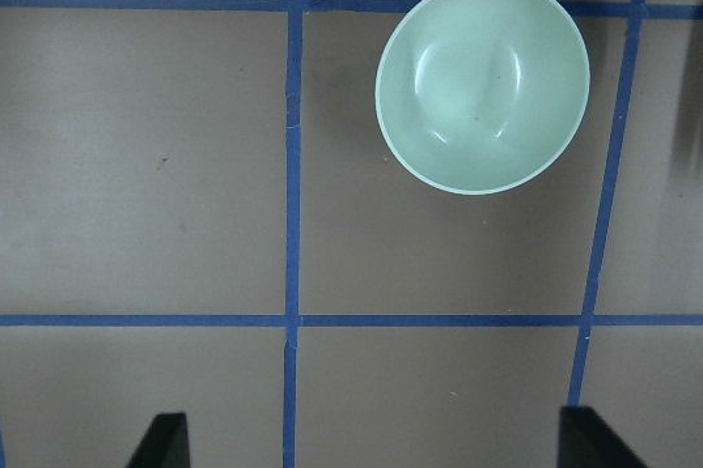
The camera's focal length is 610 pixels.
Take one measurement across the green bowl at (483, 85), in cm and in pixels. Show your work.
True size ≈ 13.4 cm
Edge pixels: (376, 85), (588, 85)
Apparent size = 588 − 376 = 212 px
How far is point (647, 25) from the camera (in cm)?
43.0
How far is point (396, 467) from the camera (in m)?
0.533
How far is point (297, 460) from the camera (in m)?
0.527
